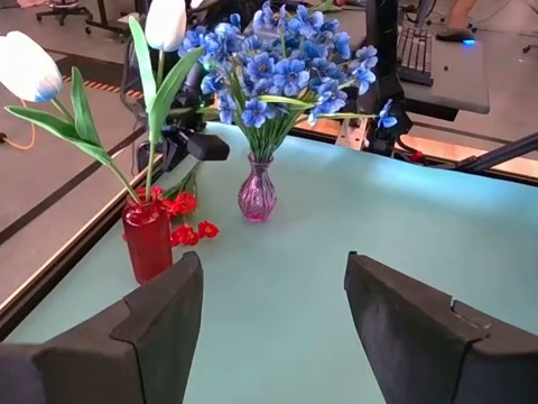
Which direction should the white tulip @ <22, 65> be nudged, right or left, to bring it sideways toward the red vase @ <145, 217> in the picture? right
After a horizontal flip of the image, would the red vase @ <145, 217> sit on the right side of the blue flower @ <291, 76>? yes
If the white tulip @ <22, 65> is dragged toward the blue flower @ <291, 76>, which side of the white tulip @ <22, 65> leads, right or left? right
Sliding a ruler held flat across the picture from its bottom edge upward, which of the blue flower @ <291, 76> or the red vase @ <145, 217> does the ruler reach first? the red vase
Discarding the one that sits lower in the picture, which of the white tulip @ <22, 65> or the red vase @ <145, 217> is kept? the white tulip
